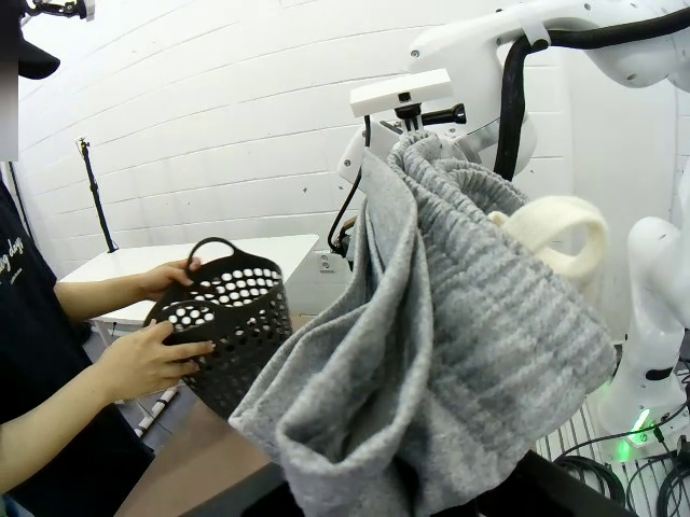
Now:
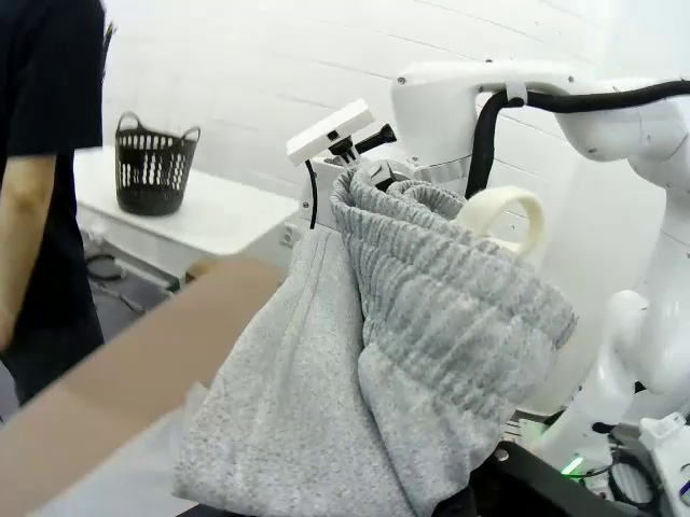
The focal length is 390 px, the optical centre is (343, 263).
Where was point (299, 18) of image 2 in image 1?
[248, 59]
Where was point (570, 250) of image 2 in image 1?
[598, 170]
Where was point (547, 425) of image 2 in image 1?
[612, 377]
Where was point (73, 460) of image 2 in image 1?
out of view
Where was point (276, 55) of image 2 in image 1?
[244, 102]
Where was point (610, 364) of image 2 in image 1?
[645, 305]
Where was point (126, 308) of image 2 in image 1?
hidden
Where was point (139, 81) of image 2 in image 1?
[136, 174]
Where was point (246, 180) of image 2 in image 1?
[267, 225]
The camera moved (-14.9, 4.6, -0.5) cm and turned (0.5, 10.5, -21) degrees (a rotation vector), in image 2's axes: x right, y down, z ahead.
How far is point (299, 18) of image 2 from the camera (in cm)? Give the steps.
In image 1: (248, 59)
Lens distortion: too large to triangulate
Estimated depth ≈ 152.2 cm
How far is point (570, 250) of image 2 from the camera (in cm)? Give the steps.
In image 1: (598, 170)
Lens distortion: too large to triangulate
Estimated depth ≈ 159.9 cm
